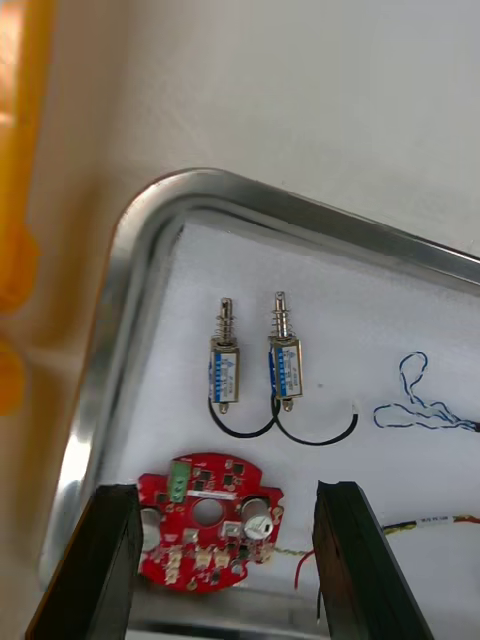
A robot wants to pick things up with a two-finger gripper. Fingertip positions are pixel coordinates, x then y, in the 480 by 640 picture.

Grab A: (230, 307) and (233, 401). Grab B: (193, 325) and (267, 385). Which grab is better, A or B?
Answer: A

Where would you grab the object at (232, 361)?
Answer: [[193, 359], [253, 360]]

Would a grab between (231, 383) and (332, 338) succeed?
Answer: No

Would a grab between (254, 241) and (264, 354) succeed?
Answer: No

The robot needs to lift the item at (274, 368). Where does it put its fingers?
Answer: [[255, 363], [310, 360]]

